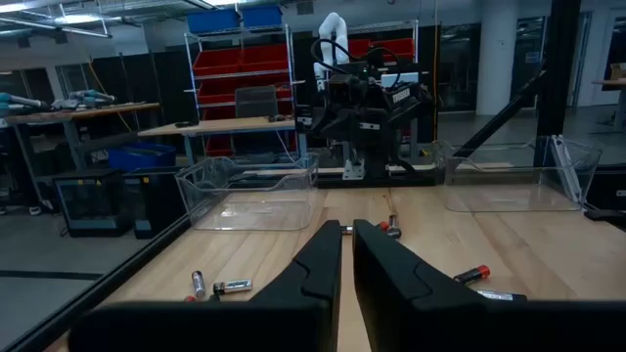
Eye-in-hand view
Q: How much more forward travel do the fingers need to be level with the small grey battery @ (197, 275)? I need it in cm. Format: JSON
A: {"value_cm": 25.7}
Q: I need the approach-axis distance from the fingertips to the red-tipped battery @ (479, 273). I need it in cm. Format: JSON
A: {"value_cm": 22.7}
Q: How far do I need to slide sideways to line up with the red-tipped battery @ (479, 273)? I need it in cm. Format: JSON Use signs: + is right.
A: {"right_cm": 19.0}
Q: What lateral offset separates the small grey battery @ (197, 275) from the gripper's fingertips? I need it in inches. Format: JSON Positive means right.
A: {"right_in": -6.7}
